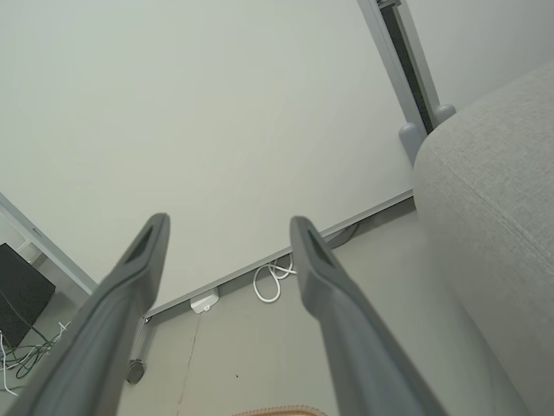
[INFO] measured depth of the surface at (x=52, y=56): 23 inches
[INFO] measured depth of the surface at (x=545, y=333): 10 inches
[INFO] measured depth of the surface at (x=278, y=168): 30 inches
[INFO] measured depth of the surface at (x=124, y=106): 25 inches
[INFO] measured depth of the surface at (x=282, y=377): 26 inches
